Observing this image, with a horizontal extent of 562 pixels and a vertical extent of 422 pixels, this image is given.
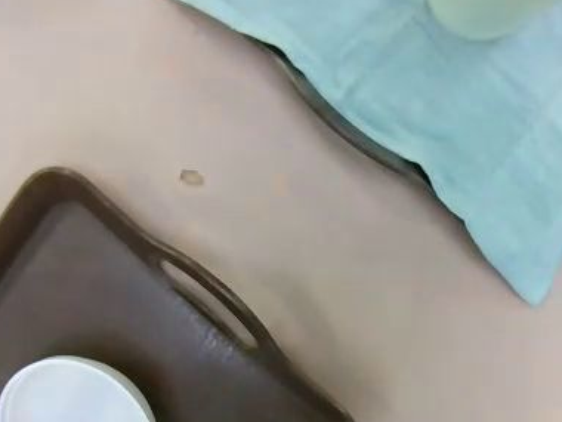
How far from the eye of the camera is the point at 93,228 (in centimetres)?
35.0

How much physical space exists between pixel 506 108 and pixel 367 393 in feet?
0.70

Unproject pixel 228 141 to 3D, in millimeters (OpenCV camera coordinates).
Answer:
(-34, -46, 349)

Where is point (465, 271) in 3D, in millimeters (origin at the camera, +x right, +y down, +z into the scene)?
(124, 39, 345)

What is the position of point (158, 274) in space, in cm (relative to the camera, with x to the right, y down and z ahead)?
(-8.1, 4.1, 34.7)

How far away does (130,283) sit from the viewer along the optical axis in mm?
349

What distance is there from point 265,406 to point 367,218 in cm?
14.4

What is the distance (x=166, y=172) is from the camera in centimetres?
35.1

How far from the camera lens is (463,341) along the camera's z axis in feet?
1.14

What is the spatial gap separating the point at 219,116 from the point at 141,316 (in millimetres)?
142

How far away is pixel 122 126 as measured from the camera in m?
0.35

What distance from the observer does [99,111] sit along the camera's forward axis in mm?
351

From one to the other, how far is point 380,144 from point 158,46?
0.16 meters

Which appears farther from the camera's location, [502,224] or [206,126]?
[206,126]

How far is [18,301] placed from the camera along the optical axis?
13.88 inches

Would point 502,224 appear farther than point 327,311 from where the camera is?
No

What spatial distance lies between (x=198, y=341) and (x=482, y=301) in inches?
7.68

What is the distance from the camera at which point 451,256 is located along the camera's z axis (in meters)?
0.34

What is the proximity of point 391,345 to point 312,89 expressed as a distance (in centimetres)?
17.5

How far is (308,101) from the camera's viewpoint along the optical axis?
31.9cm
